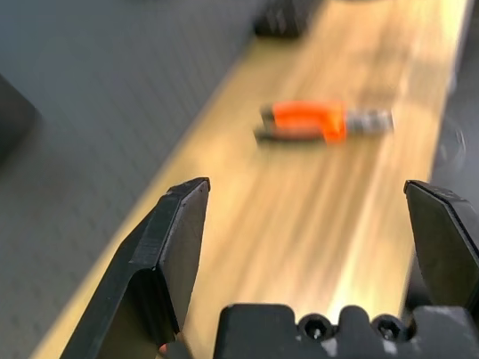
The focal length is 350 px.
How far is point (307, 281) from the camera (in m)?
0.304
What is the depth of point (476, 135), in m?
1.038
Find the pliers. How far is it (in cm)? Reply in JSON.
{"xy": [290, 122], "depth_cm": 41.7}
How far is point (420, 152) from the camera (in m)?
0.365
